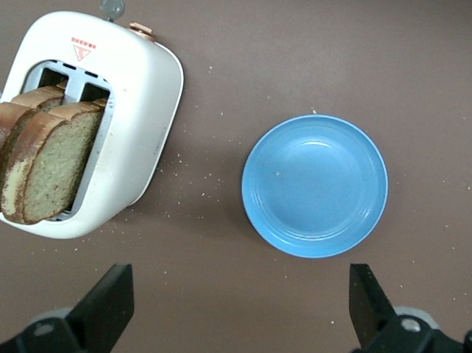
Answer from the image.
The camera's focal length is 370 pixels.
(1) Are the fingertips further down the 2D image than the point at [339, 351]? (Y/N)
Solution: N
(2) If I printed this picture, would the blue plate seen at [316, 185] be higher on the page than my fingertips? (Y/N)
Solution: Y
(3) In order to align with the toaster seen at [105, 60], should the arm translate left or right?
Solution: Left
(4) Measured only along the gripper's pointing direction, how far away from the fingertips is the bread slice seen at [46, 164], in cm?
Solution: 13.7 cm
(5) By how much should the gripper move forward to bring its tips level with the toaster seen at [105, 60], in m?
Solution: 0.188 m
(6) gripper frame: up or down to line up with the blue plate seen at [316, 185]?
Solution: Down
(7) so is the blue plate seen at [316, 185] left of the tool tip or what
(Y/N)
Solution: N
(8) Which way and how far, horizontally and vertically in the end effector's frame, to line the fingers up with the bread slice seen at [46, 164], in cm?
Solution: Left by 16.9 cm and up by 2.5 cm
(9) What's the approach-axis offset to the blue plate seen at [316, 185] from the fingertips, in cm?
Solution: 34.8 cm
